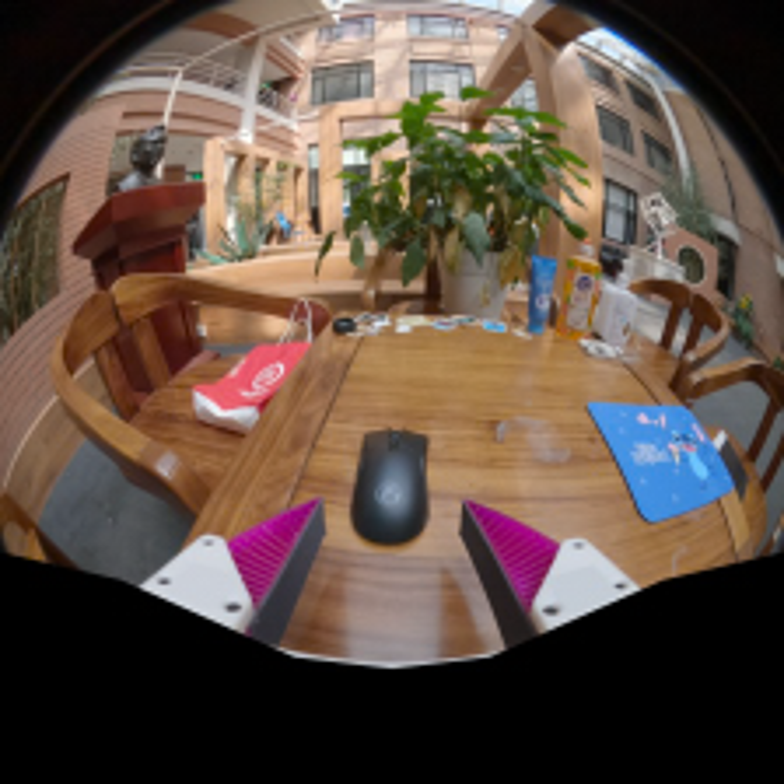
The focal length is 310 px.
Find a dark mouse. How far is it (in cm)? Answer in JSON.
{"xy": [390, 491], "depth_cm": 22.3}
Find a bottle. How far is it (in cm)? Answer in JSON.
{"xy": [582, 274], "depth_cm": 48.9}
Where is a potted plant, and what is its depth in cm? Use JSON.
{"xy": [470, 204], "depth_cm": 82.4}
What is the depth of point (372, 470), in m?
0.240
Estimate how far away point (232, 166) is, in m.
4.222
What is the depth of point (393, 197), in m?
1.018
